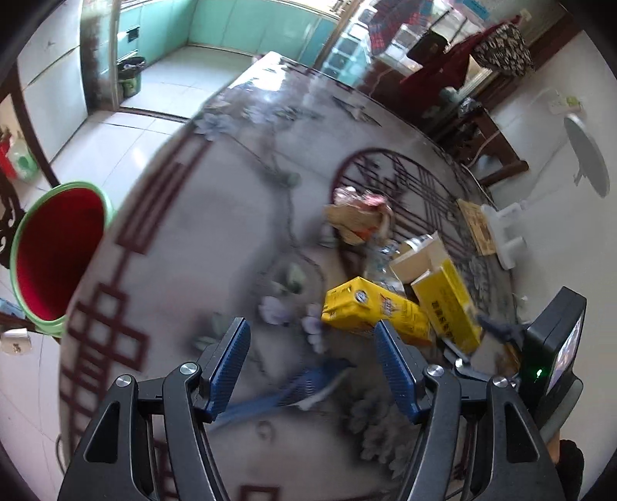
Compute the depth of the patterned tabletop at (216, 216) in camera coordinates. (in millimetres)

The patterned tabletop at (216, 216) sits about 242 mm away.

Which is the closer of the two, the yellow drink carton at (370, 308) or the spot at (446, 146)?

The yellow drink carton at (370, 308) sits closer.

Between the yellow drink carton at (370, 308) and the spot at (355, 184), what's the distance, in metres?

Close to 0.219 m.

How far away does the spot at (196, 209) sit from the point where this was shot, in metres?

That's 0.236 m.

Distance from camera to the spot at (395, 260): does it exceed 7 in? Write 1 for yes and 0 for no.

1

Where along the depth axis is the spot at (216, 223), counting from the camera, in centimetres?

Its depth is about 23.9 cm.

